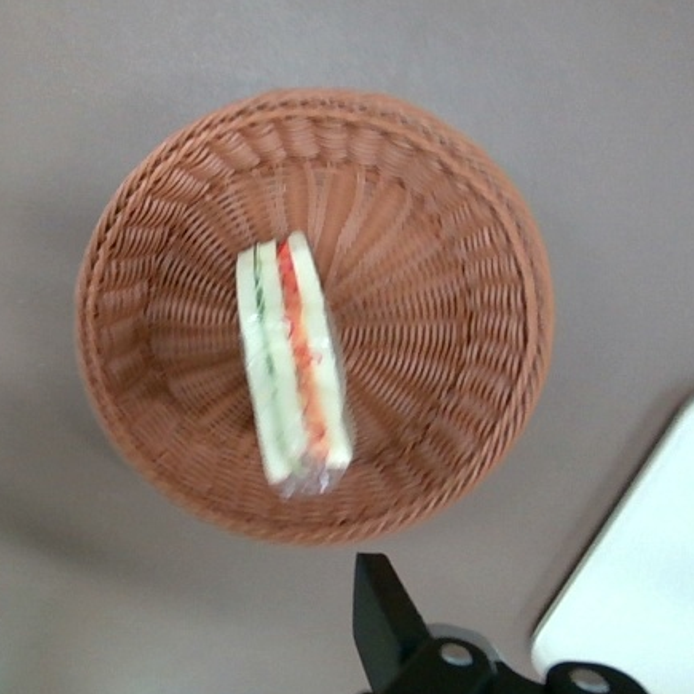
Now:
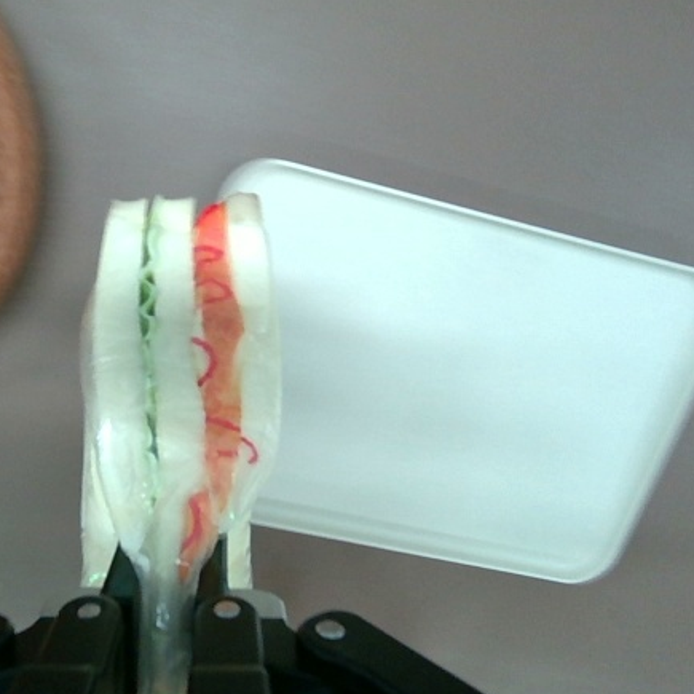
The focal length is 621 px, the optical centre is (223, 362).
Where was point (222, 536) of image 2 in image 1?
moved
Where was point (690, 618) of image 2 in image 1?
out of view
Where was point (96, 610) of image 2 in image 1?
on the gripper
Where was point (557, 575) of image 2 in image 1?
out of view
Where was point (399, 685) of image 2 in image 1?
on the gripper
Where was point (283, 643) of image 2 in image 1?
on the gripper
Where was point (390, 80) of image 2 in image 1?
out of view
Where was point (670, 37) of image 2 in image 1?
out of view
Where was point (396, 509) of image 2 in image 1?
out of view
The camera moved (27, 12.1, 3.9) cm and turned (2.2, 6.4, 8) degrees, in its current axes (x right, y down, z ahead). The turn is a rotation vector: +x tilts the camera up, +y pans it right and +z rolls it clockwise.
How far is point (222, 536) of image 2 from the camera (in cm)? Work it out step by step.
Same point in image 1: it moved, so can't triangulate
Estimated depth ≈ 13.8 cm
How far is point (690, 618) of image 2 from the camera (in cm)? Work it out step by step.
Same point in image 1: out of view, so can't triangulate
Estimated depth ≈ 53.3 cm
